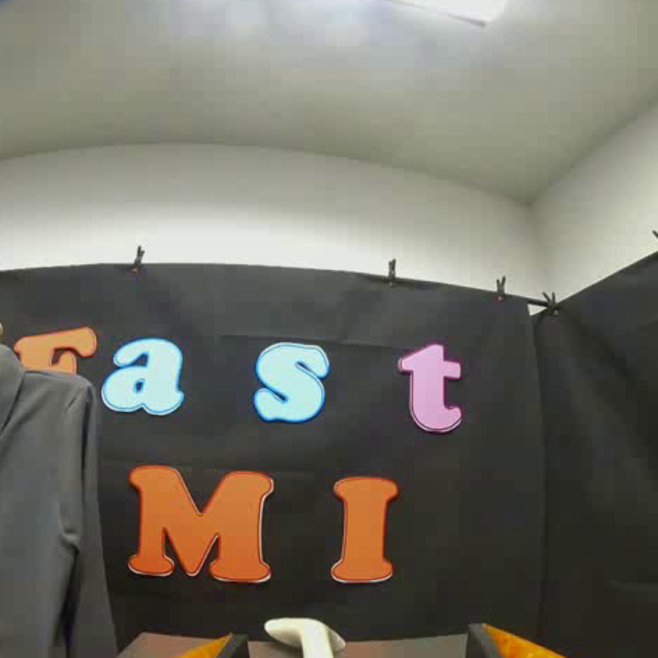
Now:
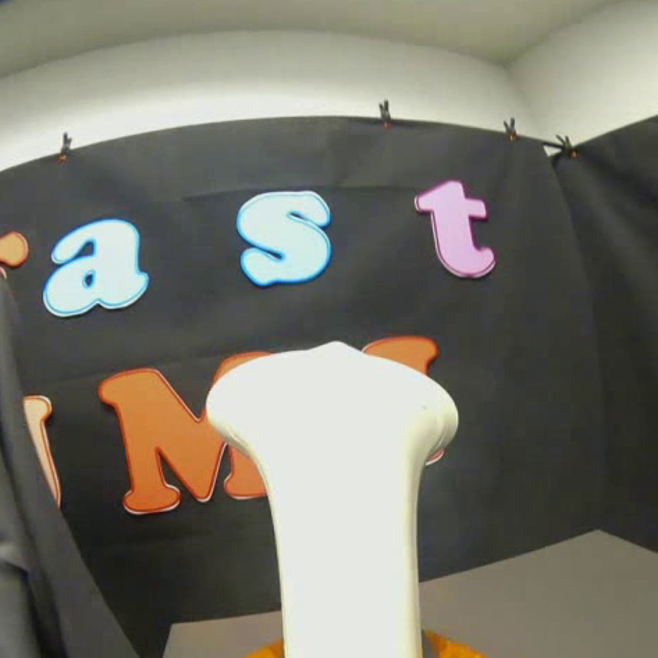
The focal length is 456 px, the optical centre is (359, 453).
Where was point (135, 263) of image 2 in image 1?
[175, 382]
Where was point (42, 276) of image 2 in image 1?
[104, 372]
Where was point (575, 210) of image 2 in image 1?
[544, 368]
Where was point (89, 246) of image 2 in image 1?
[143, 358]
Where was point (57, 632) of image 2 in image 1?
[76, 597]
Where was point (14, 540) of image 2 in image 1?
[79, 534]
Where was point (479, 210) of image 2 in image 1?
[454, 371]
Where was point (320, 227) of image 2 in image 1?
[319, 378]
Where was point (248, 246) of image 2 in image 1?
[261, 386]
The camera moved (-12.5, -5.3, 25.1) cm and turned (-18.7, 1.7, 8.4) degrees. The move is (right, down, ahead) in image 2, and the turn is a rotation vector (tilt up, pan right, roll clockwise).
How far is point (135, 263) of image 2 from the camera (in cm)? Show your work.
Match in image 1: (175, 382)
Lens distortion: too large to triangulate
Depth by eye ≈ 82.7 cm
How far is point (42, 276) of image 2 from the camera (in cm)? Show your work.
Match in image 1: (104, 372)
Lens distortion: too large to triangulate
Depth by eye ≈ 76.1 cm
